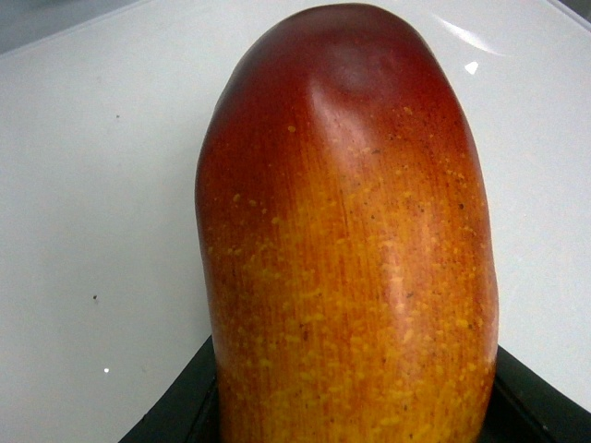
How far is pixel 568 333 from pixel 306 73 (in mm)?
109

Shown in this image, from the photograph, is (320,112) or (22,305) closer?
(320,112)

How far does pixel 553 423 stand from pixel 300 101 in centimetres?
6.8

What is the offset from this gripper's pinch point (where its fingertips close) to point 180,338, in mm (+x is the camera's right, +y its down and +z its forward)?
(-46, 10, 12)

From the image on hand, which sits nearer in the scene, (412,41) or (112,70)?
(412,41)

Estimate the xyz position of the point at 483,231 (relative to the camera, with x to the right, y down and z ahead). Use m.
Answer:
(0.033, 0.000, 0.067)

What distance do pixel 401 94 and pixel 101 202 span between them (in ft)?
0.373

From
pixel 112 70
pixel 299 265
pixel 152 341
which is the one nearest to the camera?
pixel 299 265

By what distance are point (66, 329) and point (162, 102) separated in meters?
0.091

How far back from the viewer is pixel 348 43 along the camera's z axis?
6.7 cm

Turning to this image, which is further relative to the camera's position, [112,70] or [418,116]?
[112,70]

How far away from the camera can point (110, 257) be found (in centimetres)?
12.5

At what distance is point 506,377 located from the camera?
2.79 inches

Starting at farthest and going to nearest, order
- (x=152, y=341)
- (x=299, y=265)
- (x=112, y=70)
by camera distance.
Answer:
(x=112, y=70) > (x=152, y=341) > (x=299, y=265)

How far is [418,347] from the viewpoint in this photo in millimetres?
58

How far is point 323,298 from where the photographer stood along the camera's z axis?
57 mm

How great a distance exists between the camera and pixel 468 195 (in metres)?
0.065

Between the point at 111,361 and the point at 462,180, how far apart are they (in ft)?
0.361

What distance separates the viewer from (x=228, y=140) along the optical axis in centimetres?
6.6

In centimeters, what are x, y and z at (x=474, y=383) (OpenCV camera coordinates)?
(2.8, 2.6, 6.2)

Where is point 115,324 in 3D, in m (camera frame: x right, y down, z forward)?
(-0.060, 0.030, 0.117)

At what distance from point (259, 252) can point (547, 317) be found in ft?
0.320

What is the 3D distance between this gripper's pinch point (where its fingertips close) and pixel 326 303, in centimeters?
4.5

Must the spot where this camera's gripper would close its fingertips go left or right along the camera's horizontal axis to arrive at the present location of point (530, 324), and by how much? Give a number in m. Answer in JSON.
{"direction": "right", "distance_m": 0.058}

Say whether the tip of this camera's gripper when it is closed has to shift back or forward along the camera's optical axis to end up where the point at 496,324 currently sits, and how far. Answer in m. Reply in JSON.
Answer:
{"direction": "back", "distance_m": 0.033}

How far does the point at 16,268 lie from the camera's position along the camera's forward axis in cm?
12.4

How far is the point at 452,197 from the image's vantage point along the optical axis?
0.206 ft
